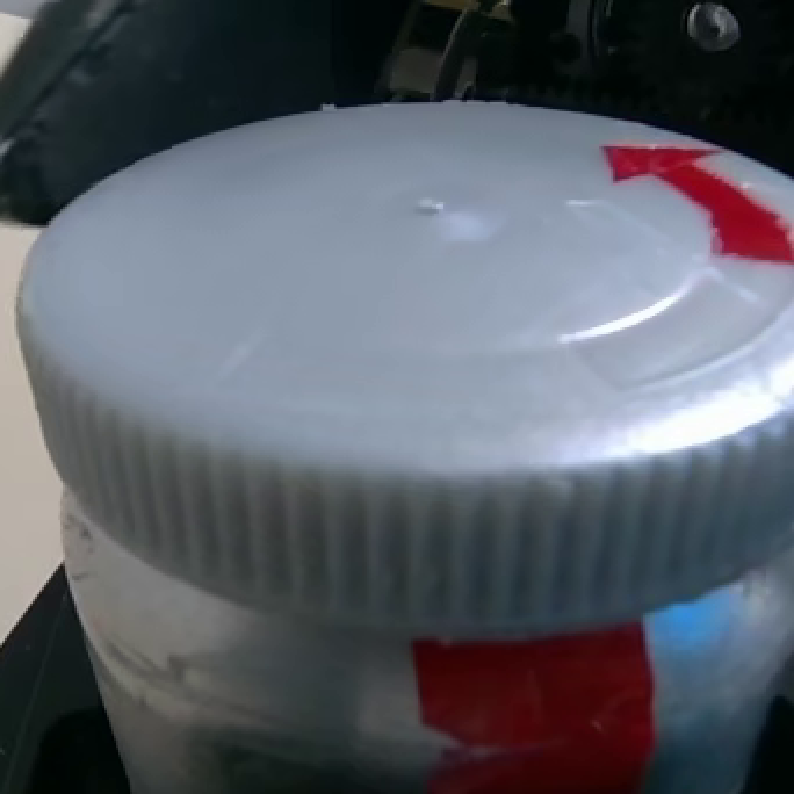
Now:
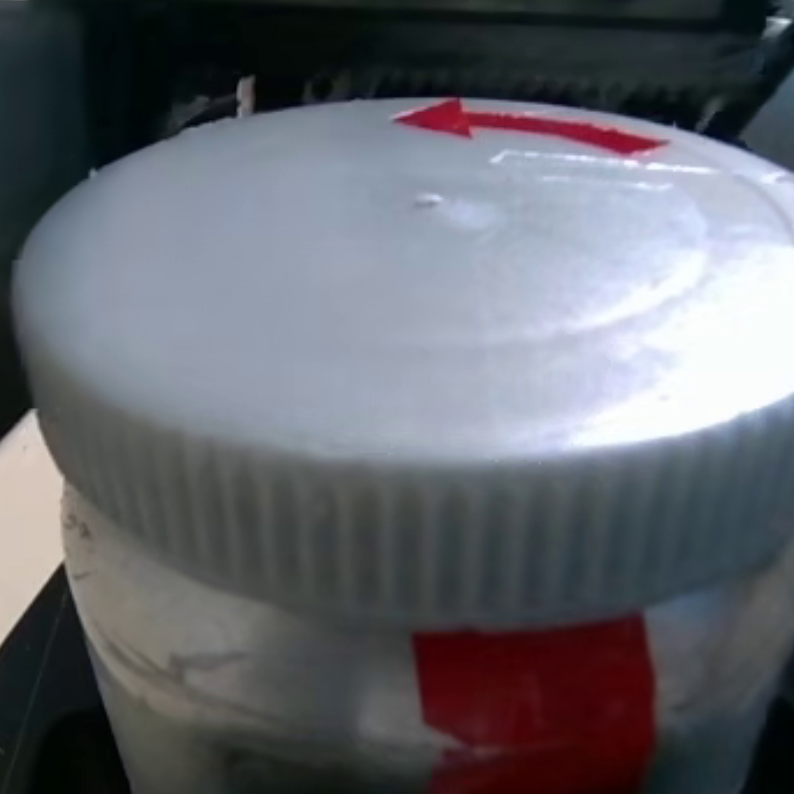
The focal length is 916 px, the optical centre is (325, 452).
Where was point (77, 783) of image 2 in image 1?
on the gripper
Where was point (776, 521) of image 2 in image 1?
on the gripper
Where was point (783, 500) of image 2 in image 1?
on the gripper
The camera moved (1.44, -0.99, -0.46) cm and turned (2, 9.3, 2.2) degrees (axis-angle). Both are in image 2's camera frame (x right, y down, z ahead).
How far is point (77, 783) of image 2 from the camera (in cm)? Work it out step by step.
Same point in image 1: it moves with the camera, so can't triangulate
Depth by eye: about 8.2 cm
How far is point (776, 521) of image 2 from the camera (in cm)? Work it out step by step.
Same point in image 1: it moves with the camera, so can't triangulate
Depth by eye: about 6.1 cm
